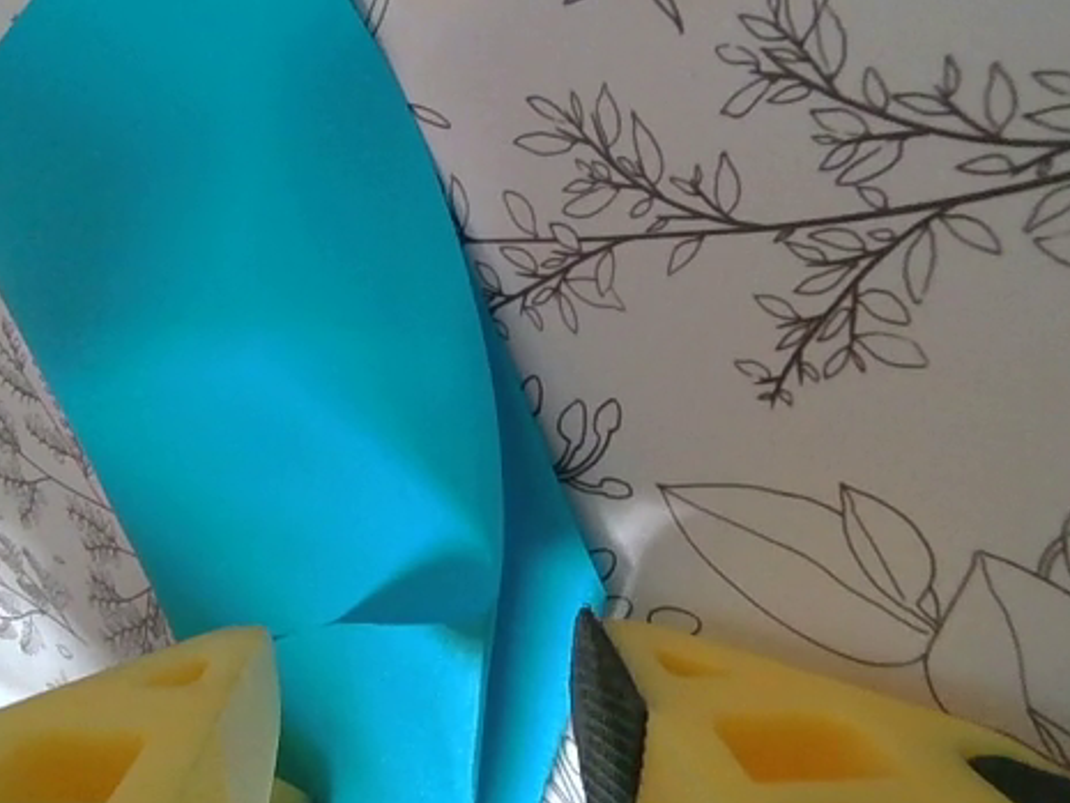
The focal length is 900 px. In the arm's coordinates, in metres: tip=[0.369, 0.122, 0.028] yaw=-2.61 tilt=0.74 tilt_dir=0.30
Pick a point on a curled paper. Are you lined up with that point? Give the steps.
Curled paper: pixel (205, 228)
Going straight down, the gripper lands at: (516, 600)
Error right in the image ≈ -0.050 m
Error up in the image ≈ 0.039 m
Image right, in the arm's axes = (cos(yaw), sin(yaw)) = (cos(-2.61), sin(-2.61)) = (-0.862, -0.507)
Image up, in the arm's axes = (-sin(yaw), cos(yaw)) = (0.507, -0.862)
Move = error right × image right + error up × image up = -0.050 × (-0.862, -0.507) + 0.039 × (0.507, -0.862) = (0.063, -0.008) m
Goal = tip + move = (0.369, 0.122) + (0.063, -0.008) = (0.432, 0.114) m
Length of the move = √(0.063² + (-0.008)²) = 0.064 m
Lined up (within 0.02 m)? 0.064 ≥ 0.02, so no
